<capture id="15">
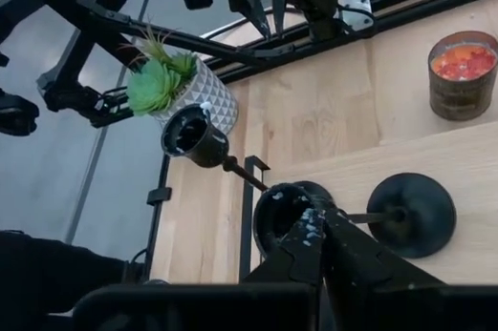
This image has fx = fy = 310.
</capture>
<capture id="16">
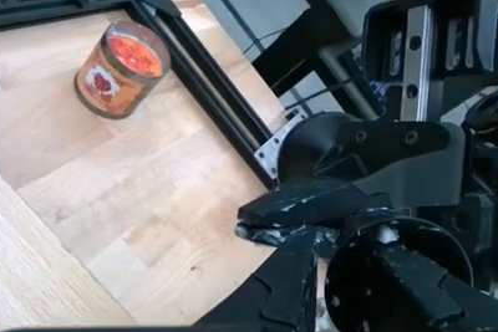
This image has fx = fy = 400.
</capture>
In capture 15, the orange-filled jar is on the right.
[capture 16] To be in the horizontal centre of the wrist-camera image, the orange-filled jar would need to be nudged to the right.
